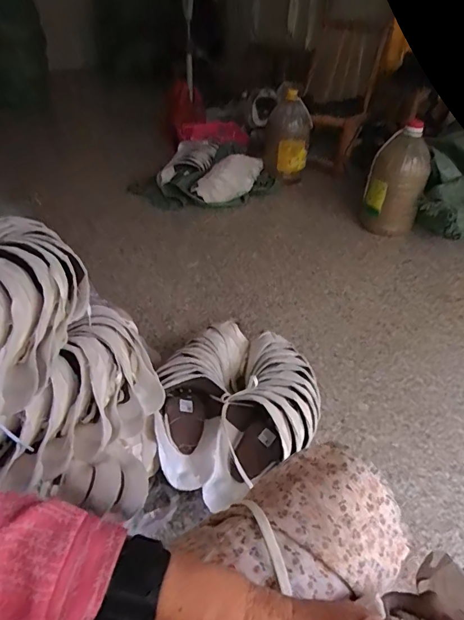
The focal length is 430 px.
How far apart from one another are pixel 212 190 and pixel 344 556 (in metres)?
1.459

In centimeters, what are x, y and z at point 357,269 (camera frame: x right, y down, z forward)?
(41.1, -13.2, 142.1)

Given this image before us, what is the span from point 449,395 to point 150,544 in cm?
96.0

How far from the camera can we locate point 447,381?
1.078 m

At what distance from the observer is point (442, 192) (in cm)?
150.5

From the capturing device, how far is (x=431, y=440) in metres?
0.941

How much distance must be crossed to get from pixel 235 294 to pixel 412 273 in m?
0.631

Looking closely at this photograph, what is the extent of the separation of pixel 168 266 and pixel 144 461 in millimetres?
745

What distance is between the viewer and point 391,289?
1368 millimetres

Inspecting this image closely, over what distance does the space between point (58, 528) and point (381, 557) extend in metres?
0.265

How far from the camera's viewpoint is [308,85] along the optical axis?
219.9 cm

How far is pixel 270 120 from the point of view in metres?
1.791

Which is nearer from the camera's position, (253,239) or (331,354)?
(331,354)

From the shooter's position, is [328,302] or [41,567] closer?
[41,567]

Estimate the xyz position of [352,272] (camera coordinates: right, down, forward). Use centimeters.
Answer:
(39.1, -12.3, 140.8)

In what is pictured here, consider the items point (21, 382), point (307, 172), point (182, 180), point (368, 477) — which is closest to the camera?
point (368, 477)

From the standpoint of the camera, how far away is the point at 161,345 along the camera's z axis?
43.49 inches

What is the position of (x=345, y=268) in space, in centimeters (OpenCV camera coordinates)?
(37.0, -13.5, 141.8)

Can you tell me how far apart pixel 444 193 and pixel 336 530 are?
56.89 inches

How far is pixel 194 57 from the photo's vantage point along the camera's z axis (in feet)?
8.155

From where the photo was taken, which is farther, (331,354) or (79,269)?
(331,354)

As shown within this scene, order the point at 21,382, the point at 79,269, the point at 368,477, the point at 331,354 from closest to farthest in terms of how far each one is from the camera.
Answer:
the point at 368,477 → the point at 21,382 → the point at 79,269 → the point at 331,354

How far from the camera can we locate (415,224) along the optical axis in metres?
1.614
